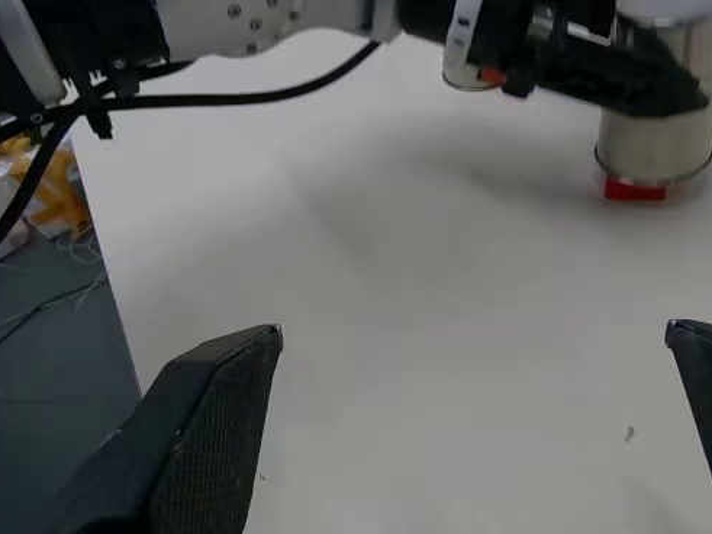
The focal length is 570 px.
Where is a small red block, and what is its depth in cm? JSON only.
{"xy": [631, 189], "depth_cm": 29.2}
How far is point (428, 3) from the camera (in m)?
0.24
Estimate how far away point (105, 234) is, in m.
0.35
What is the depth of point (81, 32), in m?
0.21
